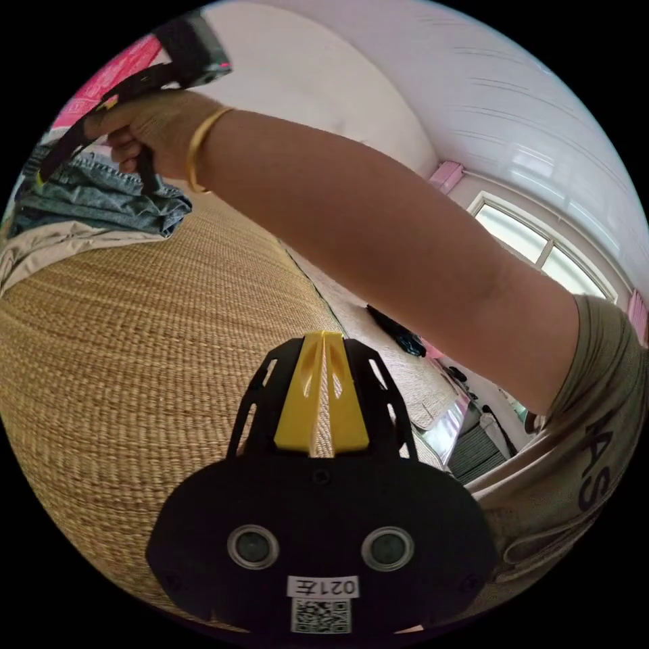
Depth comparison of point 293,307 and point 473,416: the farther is point 473,416.
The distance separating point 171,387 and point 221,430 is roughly six centimetres.
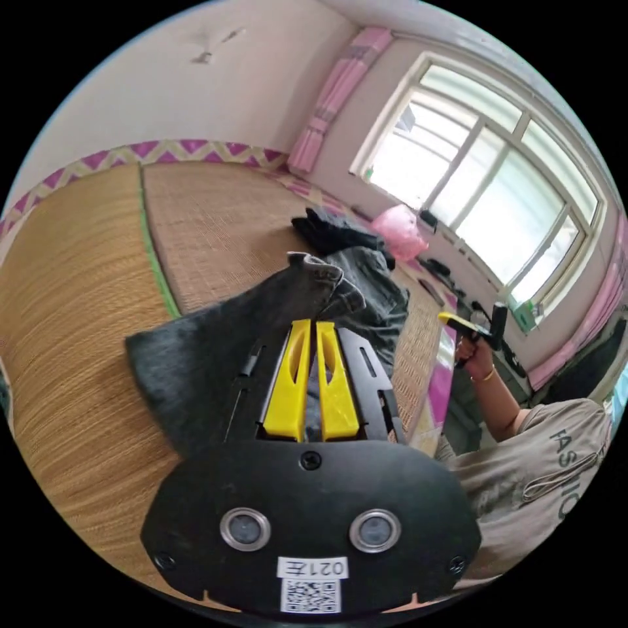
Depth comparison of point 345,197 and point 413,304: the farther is point 345,197.
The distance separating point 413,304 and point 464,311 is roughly eighty-five centimetres.
